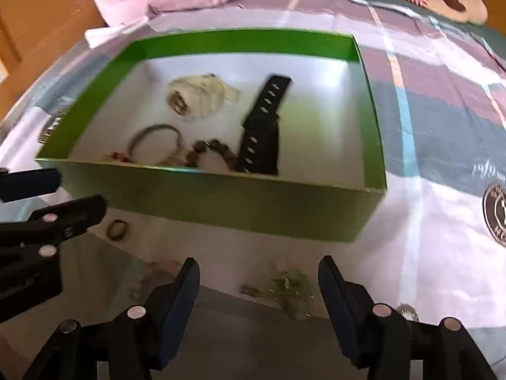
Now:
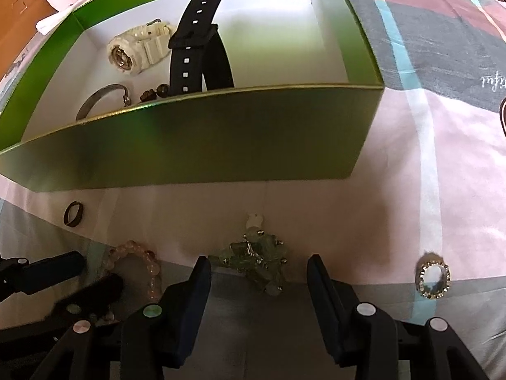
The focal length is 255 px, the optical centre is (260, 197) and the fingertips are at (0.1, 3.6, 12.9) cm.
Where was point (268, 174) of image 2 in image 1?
[293, 233]
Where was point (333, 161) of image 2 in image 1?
[342, 231]
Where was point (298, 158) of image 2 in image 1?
[321, 225]
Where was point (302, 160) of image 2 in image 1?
[323, 227]
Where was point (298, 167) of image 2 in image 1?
[318, 231]
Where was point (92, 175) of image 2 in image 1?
[139, 202]
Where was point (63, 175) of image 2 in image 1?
[109, 194]
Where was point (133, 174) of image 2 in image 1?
[181, 212]
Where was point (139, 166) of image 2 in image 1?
[188, 208]
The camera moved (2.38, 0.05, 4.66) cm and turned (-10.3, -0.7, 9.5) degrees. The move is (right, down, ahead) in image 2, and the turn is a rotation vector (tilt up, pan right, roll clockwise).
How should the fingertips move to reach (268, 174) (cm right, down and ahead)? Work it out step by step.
Match in image 1: (293, 233)
Lens distortion: small
Without the rotation = (293, 233) rotated by (10.3, 0.7, -9.5) degrees = (298, 181)
Parallax in x = 298 - 268 = 30 px
Pixels from centre = 298 - 260 = 38 px
Depth = (focal length * move right - pixels from centre * move ahead) / parallax = (255 * 2.38 - 38 * 4.66) / 30 = (606.9 - 177.08) / 30 = 429.82 / 30 = 14.3 cm
Right of the camera = (x - centre x) * depth / focal length = (268 - 260) * 14.3 / 255 = 0.4 cm
Down from the camera = (y - centre y) * depth / focal length = (174 - 197) * 14.3 / 255 = -1.3 cm
Offset = (right, down, depth) - fingertips = (0.4, -1.3, 14.3) - (0.1, 3.6, 12.9) = (0.3, -4.9, 1.4) cm
Between the fingers? no
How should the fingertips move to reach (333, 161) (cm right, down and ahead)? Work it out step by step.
Match in image 1: (342, 231)
Lens distortion: too large to triangulate
Depth ≈ 12.0 cm
Right of the camera = (x - centre x) * depth / focal length = (333 - 260) * 12.0 / 255 = 3.4 cm
Down from the camera = (y - centre y) * depth / focal length = (161 - 197) * 12.0 / 255 = -1.7 cm
Offset = (right, down, depth) - fingertips = (3.4, -1.7, 12.0) - (0.1, 3.6, 12.9) = (3.3, -5.3, -0.9) cm
Between the fingers? no
